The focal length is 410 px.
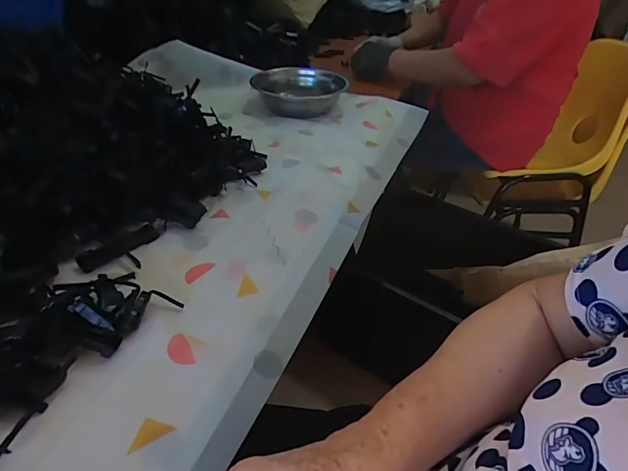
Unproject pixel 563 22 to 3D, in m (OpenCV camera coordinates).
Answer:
(0.510, -0.435, 0.845)

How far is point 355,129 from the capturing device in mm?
790

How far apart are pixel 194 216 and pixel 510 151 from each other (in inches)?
35.18

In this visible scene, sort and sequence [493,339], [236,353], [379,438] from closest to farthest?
[379,438]
[493,339]
[236,353]

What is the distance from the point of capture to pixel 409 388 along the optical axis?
0.886 feet

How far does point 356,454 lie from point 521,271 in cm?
91.6

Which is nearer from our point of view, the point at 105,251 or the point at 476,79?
the point at 105,251

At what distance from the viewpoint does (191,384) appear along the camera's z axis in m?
0.360

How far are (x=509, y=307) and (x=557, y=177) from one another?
0.905 meters

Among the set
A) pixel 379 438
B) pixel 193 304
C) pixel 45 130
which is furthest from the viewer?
pixel 45 130

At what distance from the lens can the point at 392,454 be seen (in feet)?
0.755

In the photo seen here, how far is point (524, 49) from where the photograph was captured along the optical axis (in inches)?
33.94

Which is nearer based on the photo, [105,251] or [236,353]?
[236,353]

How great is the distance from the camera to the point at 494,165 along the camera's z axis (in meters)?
1.114

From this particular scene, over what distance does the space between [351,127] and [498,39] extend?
0.351m

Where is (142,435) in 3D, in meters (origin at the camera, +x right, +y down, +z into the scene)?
(-0.133, 0.155, 0.321)

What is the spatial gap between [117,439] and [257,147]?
20.18 inches

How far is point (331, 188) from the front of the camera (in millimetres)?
630

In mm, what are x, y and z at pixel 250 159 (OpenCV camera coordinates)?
(-104, -124, 676)

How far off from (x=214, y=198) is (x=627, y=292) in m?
0.497

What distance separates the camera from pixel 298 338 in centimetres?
42.4

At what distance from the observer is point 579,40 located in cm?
89.6

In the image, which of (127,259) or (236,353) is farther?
(127,259)
